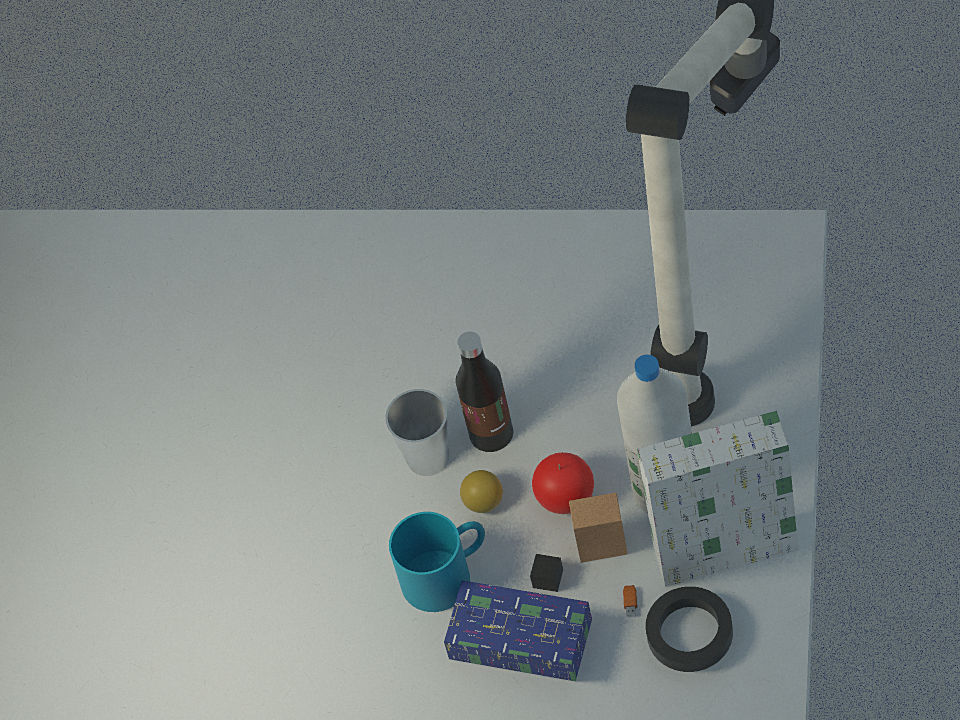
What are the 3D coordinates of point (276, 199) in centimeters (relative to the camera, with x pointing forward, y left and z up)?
(568.6, 35.4, 27.9)

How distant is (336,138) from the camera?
18.829ft

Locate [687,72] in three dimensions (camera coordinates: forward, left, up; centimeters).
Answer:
(393.9, -25.0, 34.6)

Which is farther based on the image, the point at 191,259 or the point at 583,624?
the point at 191,259

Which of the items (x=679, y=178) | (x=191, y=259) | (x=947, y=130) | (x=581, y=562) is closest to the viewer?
(x=679, y=178)

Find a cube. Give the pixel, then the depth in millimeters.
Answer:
[546, 572], 4221 millimeters

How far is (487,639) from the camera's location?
4162 mm

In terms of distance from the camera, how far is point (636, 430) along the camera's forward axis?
410.1 centimetres

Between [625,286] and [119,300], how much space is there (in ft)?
2.33

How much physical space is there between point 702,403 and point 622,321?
0.20 metres

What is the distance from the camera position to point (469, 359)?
13.774 feet

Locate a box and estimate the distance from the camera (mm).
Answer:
(598,527), 4188 mm

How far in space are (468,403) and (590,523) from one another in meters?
0.23

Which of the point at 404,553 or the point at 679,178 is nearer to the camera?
the point at 679,178

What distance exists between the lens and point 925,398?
5.31 m

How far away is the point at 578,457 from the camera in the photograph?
4.27 m

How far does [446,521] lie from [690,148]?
158.9 centimetres

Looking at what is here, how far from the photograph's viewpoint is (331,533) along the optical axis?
170.53 inches

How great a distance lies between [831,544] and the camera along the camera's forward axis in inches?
204.35
